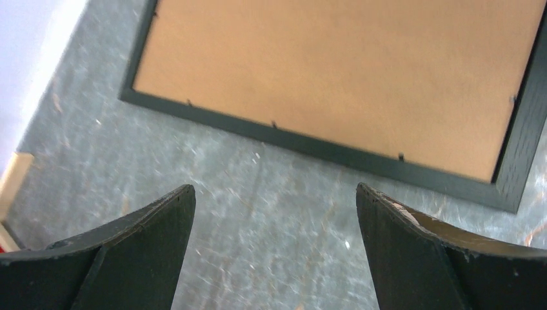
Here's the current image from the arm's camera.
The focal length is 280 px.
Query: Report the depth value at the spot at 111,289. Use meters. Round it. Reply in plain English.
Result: The spot at 111,289 sits 0.07 m from the camera.
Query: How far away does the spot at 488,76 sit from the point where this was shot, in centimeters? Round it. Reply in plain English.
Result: Measured from the camera, the spot at 488,76 is 22 cm away.
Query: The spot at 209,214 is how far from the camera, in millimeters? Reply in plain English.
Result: In this image, the depth of the spot at 209,214 is roughly 329 mm.
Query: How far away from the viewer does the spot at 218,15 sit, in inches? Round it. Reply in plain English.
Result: Looking through the camera, the spot at 218,15 is about 13 in away.
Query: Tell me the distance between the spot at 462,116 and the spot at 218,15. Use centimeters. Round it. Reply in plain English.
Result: Between the spot at 462,116 and the spot at 218,15, the distance is 28 cm.
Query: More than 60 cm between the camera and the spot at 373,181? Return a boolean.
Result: False
